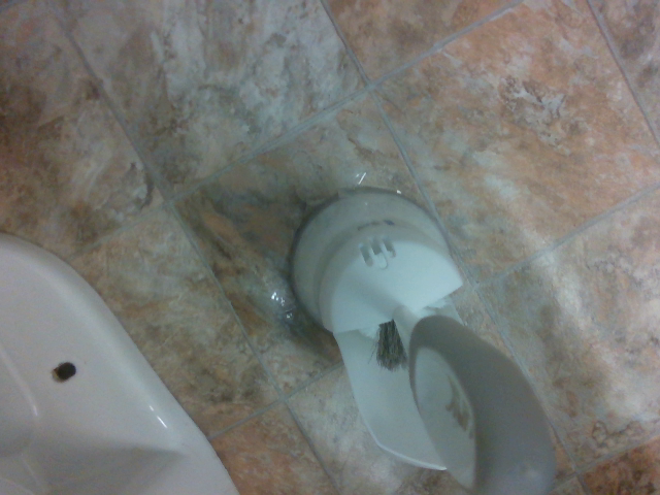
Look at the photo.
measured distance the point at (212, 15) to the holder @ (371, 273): 27.5 cm
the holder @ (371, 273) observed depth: 37.5 cm
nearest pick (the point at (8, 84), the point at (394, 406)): The point at (394, 406)
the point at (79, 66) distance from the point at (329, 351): 31.7 cm
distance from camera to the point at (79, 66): 51.5 cm
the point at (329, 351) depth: 55.1 cm
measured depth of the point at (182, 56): 51.7 cm
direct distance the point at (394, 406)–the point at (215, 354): 19.1 cm
